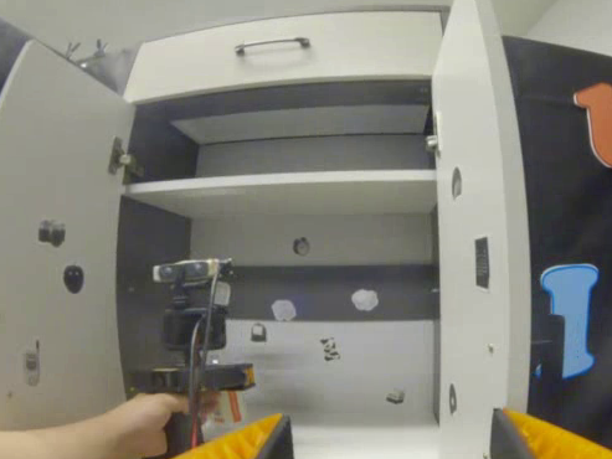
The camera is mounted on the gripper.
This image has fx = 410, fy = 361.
Query: Estimate the distance between the camera and the spot at pixel 530,118. Answer in cm. Say it as you would aloud.
Result: eighty-five centimetres
Query: Estimate the distance between the camera and the spot at pixel 342,66. Answer in cm. Say it as you would aloud.
Result: fifty-six centimetres
Query: Estimate the distance between the camera and the spot at pixel 85,194. Answer in cm. Say it as you would aloud.
Result: fifty-one centimetres
Query: Estimate the distance between the camera and the spot at pixel 526,350. Answer in cm. Say it as you would aloud.
Result: twenty-one centimetres
Query: Estimate the distance between the camera and the spot at pixel 312,109. Answer in cm. Say it as you would aloud.
Result: sixty-eight centimetres
